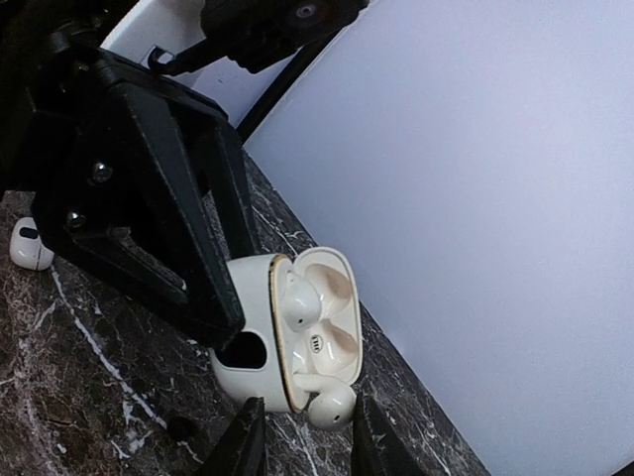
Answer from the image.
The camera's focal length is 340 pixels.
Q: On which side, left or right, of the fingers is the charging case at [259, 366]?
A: left
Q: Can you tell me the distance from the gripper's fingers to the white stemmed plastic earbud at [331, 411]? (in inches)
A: 0.3
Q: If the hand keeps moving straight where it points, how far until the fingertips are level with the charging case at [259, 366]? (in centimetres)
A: 0.8
